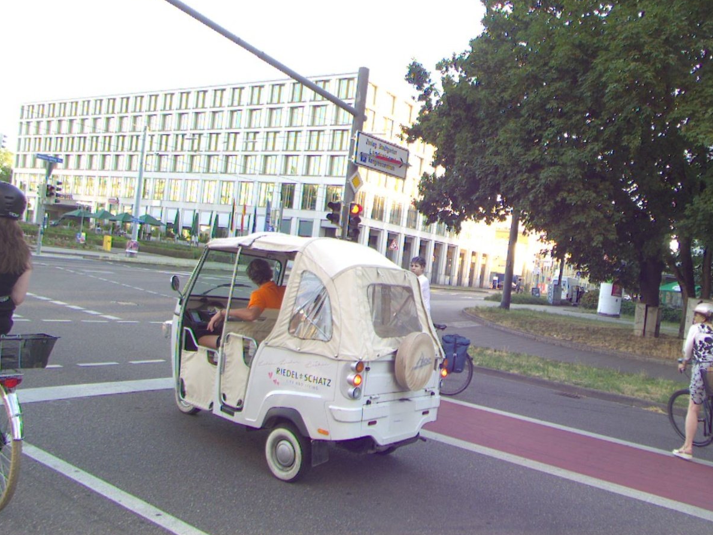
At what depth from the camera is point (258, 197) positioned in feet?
260

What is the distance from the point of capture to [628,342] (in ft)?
54.6

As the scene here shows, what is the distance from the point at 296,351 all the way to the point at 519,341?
1345 centimetres

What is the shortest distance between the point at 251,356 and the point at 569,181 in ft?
34.4

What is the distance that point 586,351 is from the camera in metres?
15.7

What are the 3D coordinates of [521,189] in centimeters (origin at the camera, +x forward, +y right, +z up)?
(1438, 411, 188)

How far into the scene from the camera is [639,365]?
13908 millimetres

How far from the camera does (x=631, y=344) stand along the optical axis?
16199 mm

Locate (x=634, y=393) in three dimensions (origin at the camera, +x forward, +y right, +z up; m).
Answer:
(9.70, 4.84, -2.12)

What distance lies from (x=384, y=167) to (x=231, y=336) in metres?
10.7

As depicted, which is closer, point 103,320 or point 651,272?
point 103,320

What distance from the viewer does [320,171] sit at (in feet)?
238

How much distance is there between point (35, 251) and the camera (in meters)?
3.73

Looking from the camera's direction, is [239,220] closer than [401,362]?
No

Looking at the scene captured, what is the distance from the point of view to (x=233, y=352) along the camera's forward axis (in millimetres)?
4808

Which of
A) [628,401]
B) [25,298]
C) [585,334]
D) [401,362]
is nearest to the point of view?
[25,298]

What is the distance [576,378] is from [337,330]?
7801 mm

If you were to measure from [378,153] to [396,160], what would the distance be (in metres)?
0.69

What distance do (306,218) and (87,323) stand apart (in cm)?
6180

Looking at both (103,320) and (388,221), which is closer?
(103,320)

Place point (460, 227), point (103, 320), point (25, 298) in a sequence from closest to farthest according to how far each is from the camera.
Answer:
point (25, 298) < point (103, 320) < point (460, 227)

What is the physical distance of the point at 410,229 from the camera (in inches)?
3145

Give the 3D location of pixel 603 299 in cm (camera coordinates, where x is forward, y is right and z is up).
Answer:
(3498, 1536, -191)
